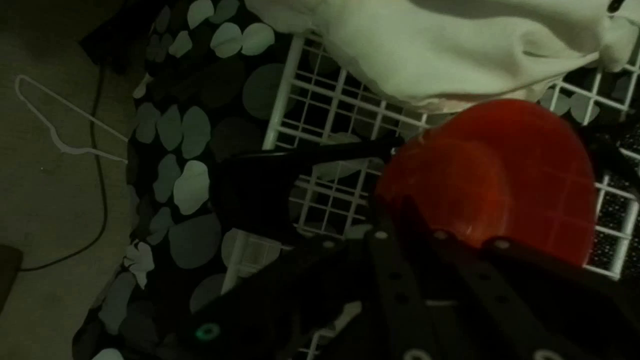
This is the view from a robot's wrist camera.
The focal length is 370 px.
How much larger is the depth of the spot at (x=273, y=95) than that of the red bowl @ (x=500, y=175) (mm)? 342
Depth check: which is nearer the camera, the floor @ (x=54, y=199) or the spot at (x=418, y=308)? spot at (x=418, y=308)
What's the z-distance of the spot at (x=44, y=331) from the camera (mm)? 1293
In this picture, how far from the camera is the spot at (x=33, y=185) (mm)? 1227
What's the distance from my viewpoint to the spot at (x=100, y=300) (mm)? 749
